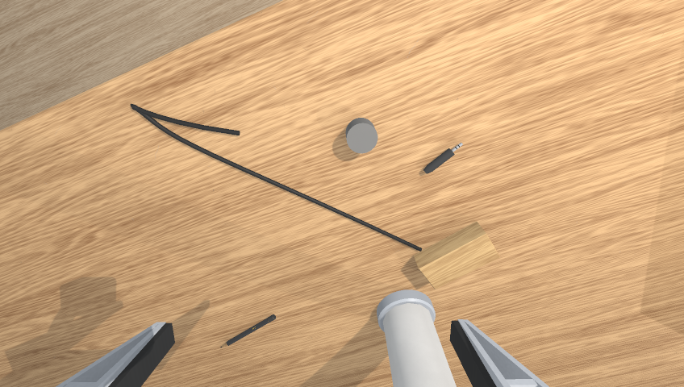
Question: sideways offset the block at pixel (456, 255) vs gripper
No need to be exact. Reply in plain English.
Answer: 16 cm to the right to line up with the block at pixel (456, 255).

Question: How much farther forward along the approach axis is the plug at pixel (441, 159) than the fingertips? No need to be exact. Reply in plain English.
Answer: Looks like 26 cm.

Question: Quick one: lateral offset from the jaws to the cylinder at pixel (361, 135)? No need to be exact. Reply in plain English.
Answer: About 3 cm to the right.

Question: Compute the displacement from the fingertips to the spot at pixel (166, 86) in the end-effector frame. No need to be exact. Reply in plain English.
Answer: Move the gripper 17 cm to the left, 10 cm up and 24 cm forward.

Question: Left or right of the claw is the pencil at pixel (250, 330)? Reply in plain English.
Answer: Pretty sure it's left.

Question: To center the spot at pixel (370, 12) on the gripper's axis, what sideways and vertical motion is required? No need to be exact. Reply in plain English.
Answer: Slide 4 cm to the right and 17 cm up.

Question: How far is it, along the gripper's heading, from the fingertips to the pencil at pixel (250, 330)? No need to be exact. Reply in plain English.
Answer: The pencil at pixel (250, 330): 33 cm.

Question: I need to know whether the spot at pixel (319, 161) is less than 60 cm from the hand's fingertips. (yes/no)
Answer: Yes.

